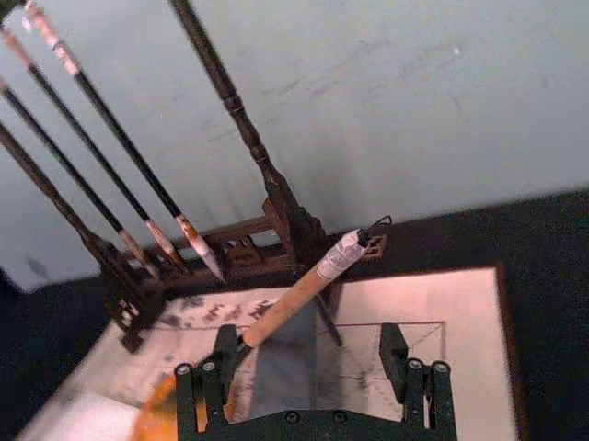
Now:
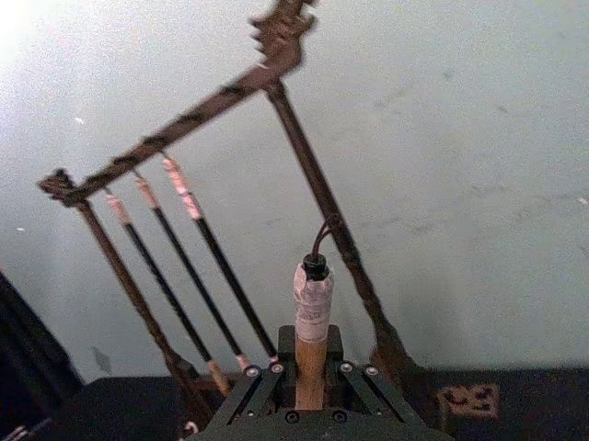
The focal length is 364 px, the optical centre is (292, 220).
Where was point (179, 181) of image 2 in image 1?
[48, 30]
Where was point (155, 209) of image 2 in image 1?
[30, 69]
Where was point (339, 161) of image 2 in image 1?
[234, 21]
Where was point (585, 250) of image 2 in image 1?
[457, 101]
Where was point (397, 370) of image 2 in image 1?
[286, 214]
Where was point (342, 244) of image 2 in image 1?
[223, 90]
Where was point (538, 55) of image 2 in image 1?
out of view
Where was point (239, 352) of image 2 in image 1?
[147, 217]
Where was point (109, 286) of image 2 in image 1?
[25, 187]
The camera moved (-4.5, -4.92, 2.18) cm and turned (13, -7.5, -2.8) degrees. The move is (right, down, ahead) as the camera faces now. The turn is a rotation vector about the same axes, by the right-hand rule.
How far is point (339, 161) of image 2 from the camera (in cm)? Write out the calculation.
In image 1: (234, 21)
Lens distortion: small
Without the rotation = (234, 21) rotated by (-13, 7.5, 2.8) degrees = (292, 118)
Disparity in x = 292 - 339 = -47 px
Pixels from centre = 292 - 292 = 0 px
Depth = (focal length × move right - pixels from centre × move ahead) / disparity = (364 × (-4.5) - 0 × 2.18) / (-47) = (-1638 - 0) / (-47) = -1638 / (-47) = 34.9 cm
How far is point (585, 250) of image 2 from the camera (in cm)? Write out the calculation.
In image 1: (457, 101)
Lens distortion: small
Without the rotation = (457, 101) rotated by (-13, 7.5, 2.8) degrees = (513, 192)
Disparity in x = 513 - 585 = -72 px
Pixels from centre = 513 - 292 = 221 px
Depth = (focal length × move right - pixels from centre × move ahead) / disparity = (364 × (-4.5) - 221 × 2.18) / (-72) = (-1638 - 481.78) / (-72) = -2119.78 / (-72) = 29.4 cm
